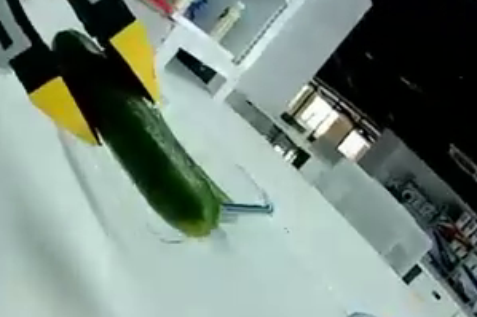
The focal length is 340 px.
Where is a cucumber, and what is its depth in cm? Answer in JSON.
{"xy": [176, 187], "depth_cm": 16.2}
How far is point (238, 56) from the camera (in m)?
1.144
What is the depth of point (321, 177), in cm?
113.0
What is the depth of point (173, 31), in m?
0.904
